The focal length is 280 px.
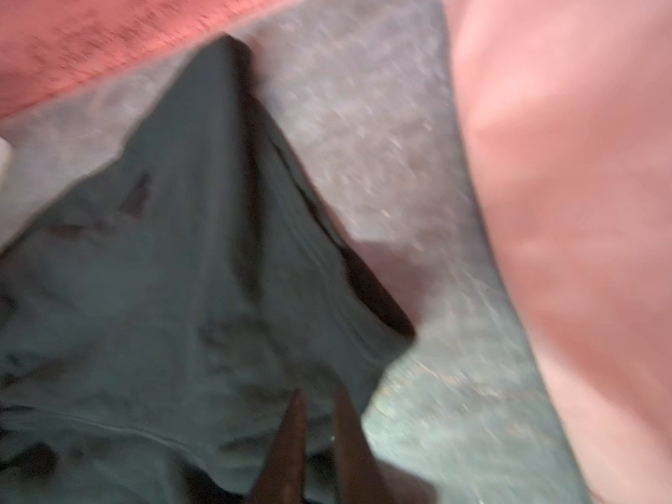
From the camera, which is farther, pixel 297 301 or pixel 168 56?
pixel 168 56

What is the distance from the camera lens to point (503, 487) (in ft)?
0.509

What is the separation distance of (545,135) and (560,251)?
5.4 cm

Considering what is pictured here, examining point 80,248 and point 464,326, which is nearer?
point 464,326

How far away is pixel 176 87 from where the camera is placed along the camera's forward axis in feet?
0.757

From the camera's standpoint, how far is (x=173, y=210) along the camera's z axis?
0.226 metres

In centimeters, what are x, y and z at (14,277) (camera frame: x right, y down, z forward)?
(-34.5, 2.6, 27.7)

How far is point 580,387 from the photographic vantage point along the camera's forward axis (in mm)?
137

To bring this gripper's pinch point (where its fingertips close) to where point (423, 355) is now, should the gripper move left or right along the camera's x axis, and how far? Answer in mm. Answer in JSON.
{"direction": "right", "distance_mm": 60}

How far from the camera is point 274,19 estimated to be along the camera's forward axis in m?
0.258

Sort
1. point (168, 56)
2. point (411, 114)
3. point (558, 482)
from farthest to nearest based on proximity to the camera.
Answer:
point (168, 56)
point (411, 114)
point (558, 482)

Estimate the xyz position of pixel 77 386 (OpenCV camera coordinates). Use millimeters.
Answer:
(-227, 111, 234)

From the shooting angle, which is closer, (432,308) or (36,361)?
(432,308)

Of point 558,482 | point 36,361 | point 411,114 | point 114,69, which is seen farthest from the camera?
point 114,69

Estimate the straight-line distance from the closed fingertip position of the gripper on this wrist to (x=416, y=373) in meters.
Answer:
0.100

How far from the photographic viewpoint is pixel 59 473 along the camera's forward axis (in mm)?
230

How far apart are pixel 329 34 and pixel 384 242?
6.90 inches

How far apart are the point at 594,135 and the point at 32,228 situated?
0.494 meters

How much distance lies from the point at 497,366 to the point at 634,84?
0.141m

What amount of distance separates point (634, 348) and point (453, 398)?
0.264ft

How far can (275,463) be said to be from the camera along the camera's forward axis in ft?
0.211

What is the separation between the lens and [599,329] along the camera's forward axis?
0.449ft

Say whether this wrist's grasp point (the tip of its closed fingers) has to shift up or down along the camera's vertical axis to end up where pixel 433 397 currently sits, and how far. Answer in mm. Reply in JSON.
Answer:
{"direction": "down", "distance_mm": 31}

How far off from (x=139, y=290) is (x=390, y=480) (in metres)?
0.230

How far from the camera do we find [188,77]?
22.5 centimetres

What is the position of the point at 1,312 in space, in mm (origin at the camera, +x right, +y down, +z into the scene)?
(-359, 61, 276)

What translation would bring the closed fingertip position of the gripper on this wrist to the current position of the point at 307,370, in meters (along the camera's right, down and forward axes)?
(-0.010, 0.023, 0.087)
